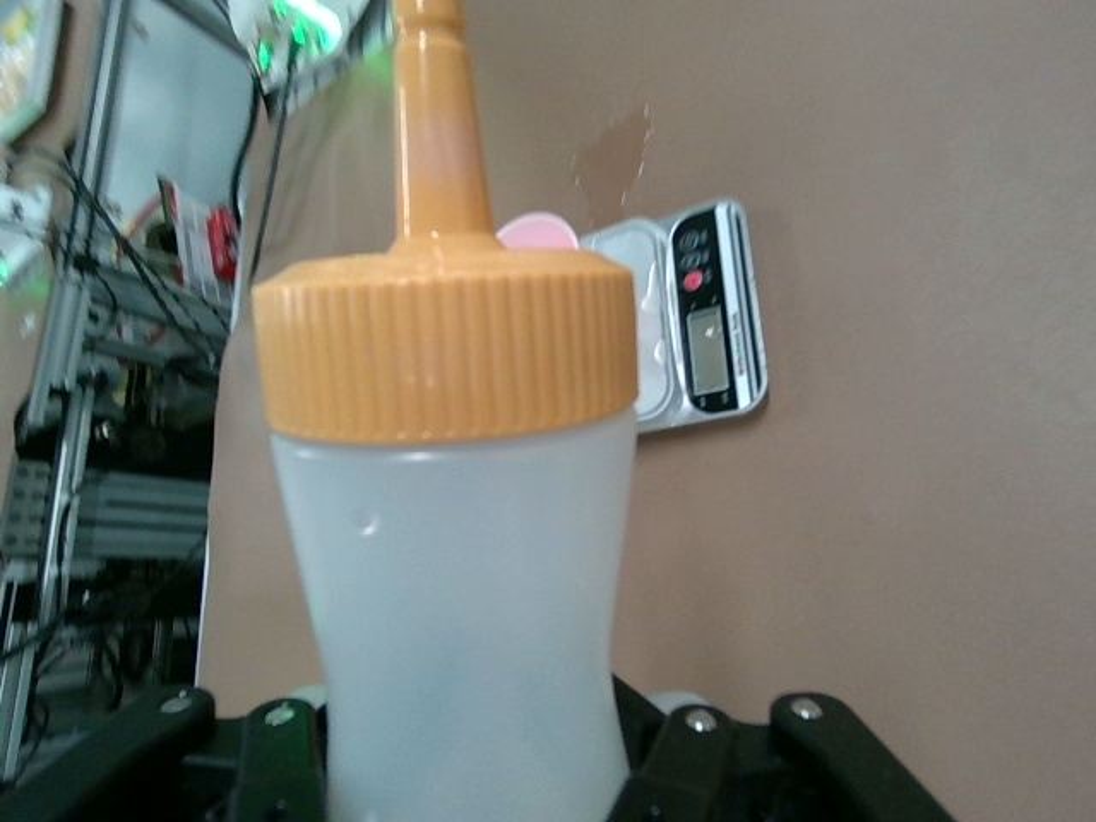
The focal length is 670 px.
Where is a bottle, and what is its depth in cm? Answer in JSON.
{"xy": [451, 372], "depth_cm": 7.3}
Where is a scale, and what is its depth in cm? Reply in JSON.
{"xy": [697, 315], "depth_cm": 42.7}
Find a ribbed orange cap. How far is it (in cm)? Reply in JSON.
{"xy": [451, 338], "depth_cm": 7.3}
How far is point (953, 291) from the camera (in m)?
0.37
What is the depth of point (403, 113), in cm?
8.4
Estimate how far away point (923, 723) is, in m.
0.33
